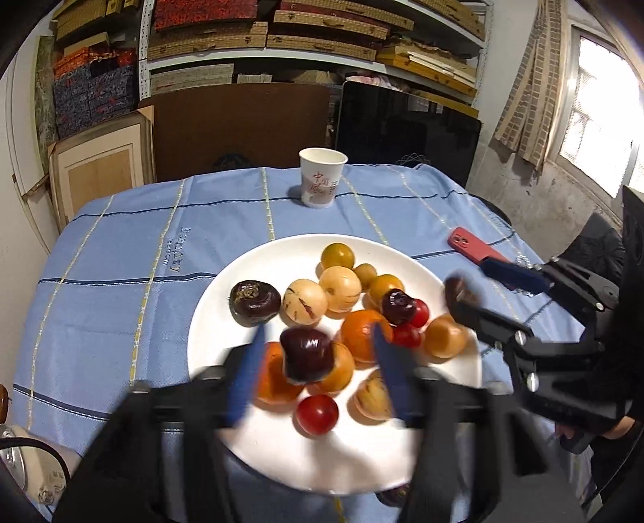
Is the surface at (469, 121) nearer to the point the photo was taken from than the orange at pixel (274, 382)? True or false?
false
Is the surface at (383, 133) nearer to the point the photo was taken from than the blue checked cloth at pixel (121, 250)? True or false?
false
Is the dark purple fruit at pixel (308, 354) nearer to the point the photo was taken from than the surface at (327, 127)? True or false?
true
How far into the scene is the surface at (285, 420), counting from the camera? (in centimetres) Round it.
around 16 cm
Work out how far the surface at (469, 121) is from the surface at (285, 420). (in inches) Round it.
around 68 in
